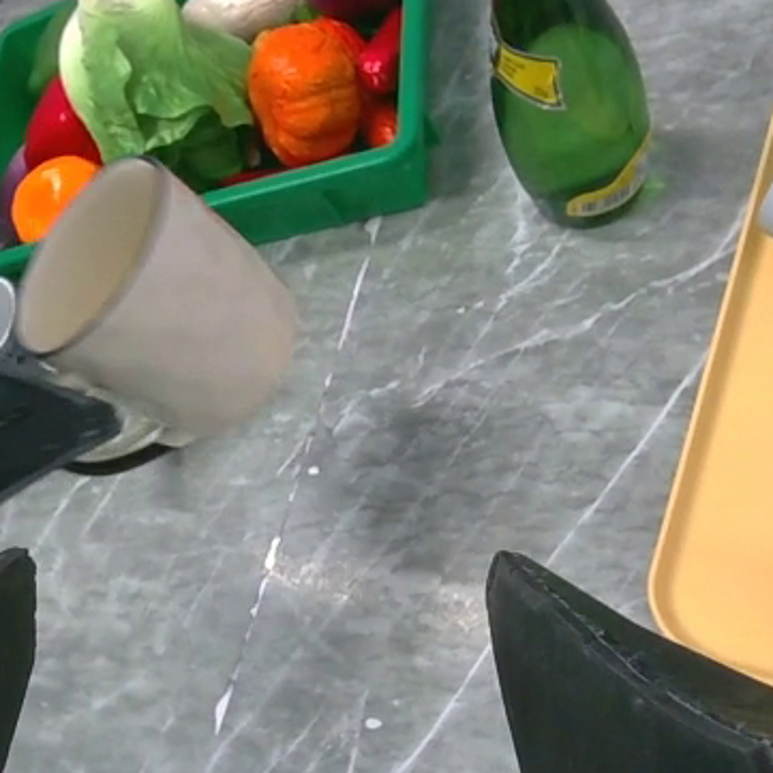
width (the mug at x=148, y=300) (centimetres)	7.7
